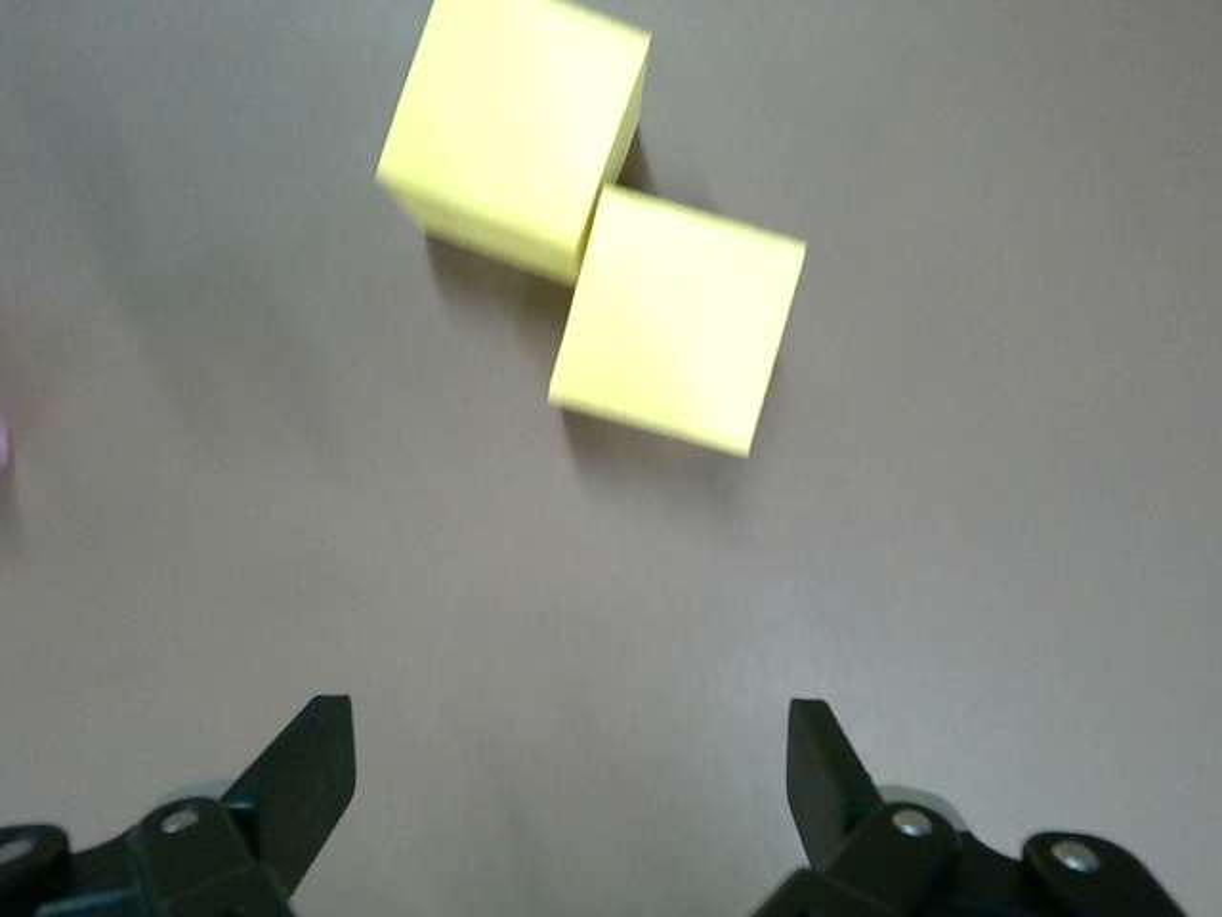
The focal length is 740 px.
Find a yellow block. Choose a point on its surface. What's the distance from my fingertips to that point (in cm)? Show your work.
Where the fingertips would meet: pixel (570, 746), depth: about 16.4 cm
Yellow block: pixel (684, 291), depth: about 21.0 cm
Ahead = object depth - fingertip depth = 21.0 - 16.4 = 4.6 cm
Right of the fingertips: about 2.9 cm
Down from the fingertips: about -11.2 cm
Distance = sqrt(ahead^2 + right^2 + down^2) = sqrt(4.6^2 + 2.9^2 + (-11.2)^2) = 12.5 cm
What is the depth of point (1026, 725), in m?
0.286
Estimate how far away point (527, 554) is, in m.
0.276
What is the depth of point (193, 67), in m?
0.259
